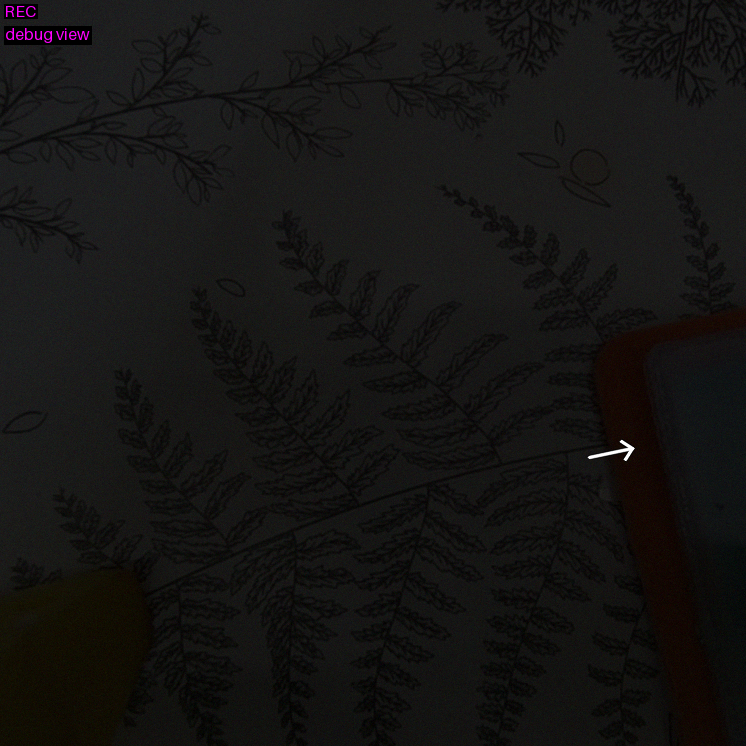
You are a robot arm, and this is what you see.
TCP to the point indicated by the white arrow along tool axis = 1.8 cm
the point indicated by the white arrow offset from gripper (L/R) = 3.2 cm right
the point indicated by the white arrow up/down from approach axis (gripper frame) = 1.5 cm up
